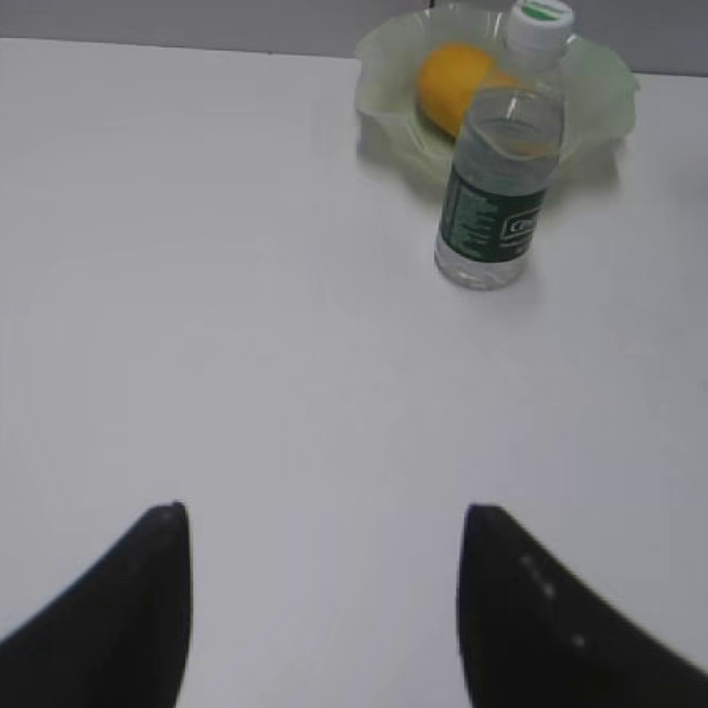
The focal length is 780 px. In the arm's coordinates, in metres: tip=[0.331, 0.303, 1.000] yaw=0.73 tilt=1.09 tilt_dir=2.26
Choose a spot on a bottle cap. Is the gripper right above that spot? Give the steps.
Bottle cap: pixel (539, 24)
Going straight down, the gripper lands: below the image
Error right in the image ≈ 0.115 m
Error up in the image ≈ 0.322 m
Image right, in the arm's axes = (cos(yaw), sin(yaw)) = (cos(0.73), sin(0.73)) = (0.745, 0.667)
Image up, in the arm's axes = (-sin(yaw), cos(yaw)) = (-0.667, 0.745)
Move = error right * image right + error up * image up = 0.115 * (0.745, 0.667) + 0.322 * (-0.667, 0.745) = (-0.129, 0.317) m
Target = tip + move = (0.331, 0.303) + (-0.129, 0.317) = (0.202, 0.620) m
Distance to move = sqrt((-0.129)^2 + 0.317^2) = 0.342 m
Lined up (within 0.02 m)? 0.342 >= 0.02, so no
